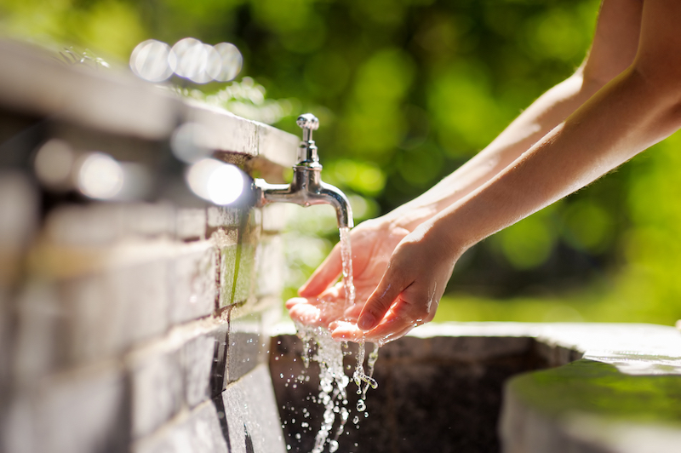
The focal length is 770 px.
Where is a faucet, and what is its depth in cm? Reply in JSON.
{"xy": [306, 180], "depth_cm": 77.1}
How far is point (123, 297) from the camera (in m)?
0.544
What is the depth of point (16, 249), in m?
0.475
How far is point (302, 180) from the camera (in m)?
0.771
